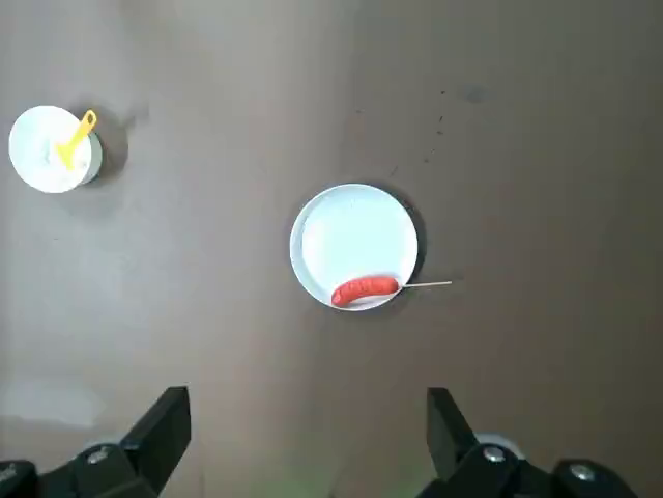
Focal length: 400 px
Operator: Give me the depth of the sausage at pixel <365, 292>.
[A] 29.2 cm [B] 57.6 cm
Robot: B
Operator: Estimate how far from the lens the plate at pixel <351, 239> is.
[A] 59.2 cm [B] 21.6 cm [C] 35.8 cm [D] 13.1 cm
Robot: A
Operator: Estimate the camera's range to pixel <103, 419>.
[A] 65.4 cm [B] 113.5 cm
Robot: A
